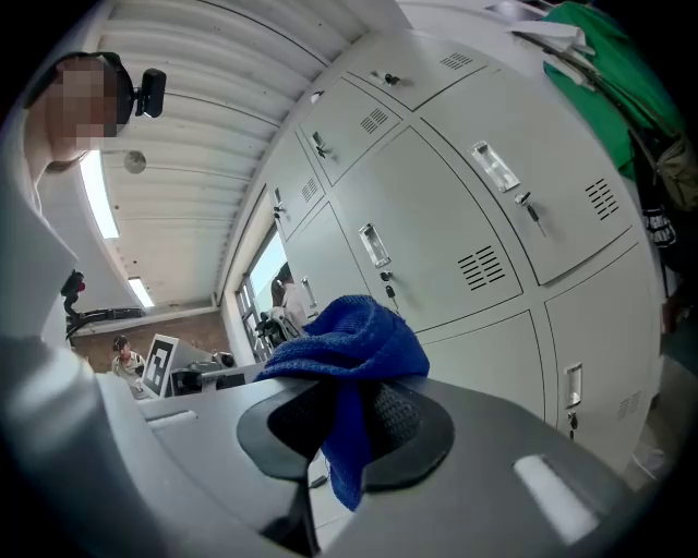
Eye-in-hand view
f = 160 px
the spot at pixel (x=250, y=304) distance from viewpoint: 10.1 feet
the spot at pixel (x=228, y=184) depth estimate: 5.0 feet
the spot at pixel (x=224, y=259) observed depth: 8.9 feet
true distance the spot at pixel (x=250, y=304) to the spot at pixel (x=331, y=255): 10.8 feet
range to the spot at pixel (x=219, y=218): 6.2 feet
